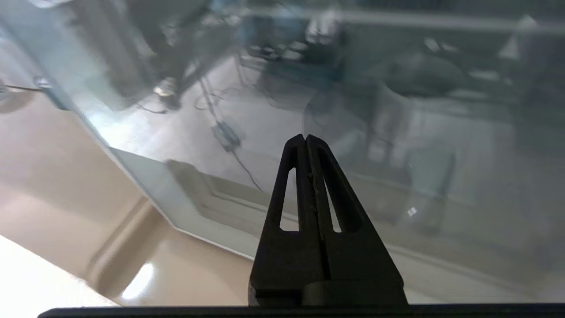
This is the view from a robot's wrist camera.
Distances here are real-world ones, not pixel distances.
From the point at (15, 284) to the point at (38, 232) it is 6.2 cm.
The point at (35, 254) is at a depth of 34.4 cm.
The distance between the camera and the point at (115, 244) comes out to 33.2 cm.
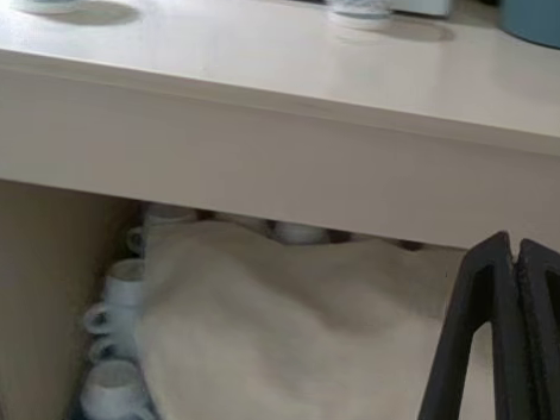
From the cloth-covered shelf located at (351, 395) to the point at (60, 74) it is 41.8 cm.
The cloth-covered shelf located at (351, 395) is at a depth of 80.7 cm.
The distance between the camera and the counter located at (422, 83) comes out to 60.0 cm.
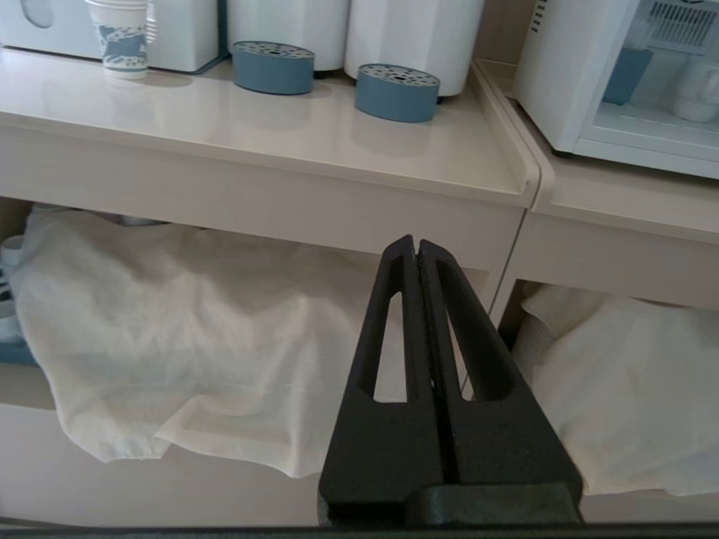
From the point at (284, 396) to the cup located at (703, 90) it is 75.5 cm.
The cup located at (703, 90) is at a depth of 65.1 cm.
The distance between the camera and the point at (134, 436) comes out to 79.1 cm.
